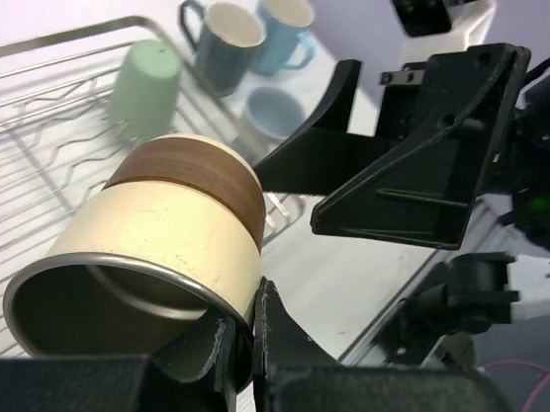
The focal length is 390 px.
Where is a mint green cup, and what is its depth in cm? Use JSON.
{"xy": [142, 101], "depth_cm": 41.2}
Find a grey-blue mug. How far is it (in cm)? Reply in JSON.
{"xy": [233, 32], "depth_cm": 53.0}
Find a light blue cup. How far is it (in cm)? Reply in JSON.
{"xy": [288, 19], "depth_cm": 57.7}
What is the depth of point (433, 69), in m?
0.22
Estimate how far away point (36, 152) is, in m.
0.45
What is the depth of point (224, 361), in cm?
8.4
